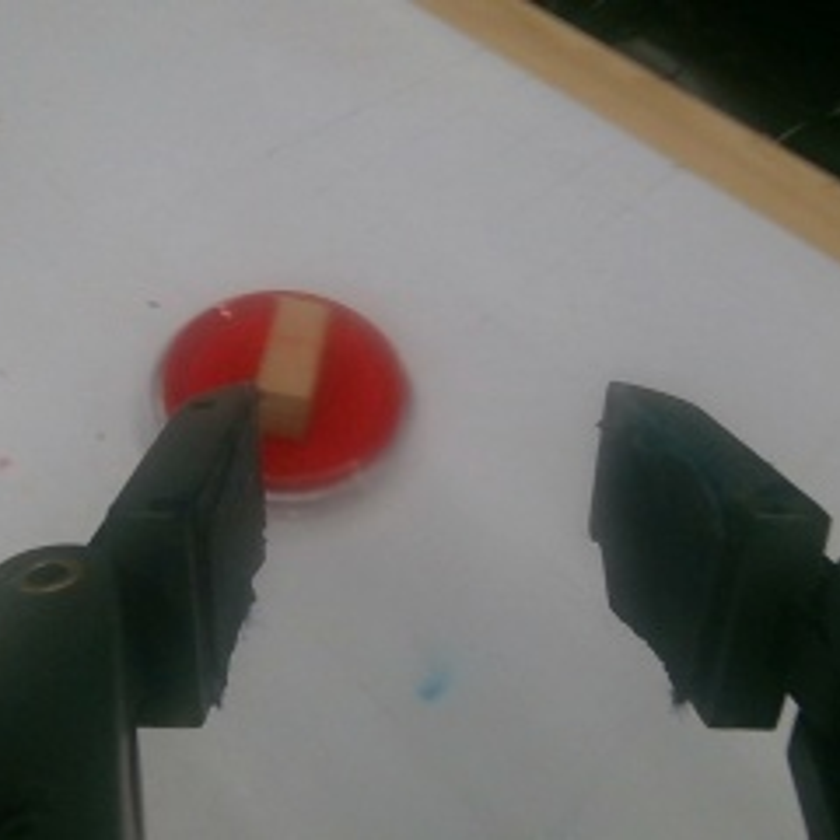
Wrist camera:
Based on the photo, the length of the block is estimated at 43 millimeters.
Edge to edge, the block spans 17 millimeters.
Measured point to point, the block at (295, 365) and the dish at (365, 397) are 32 millimeters apart.
Measured from the camera, the block is 216 millimeters away.
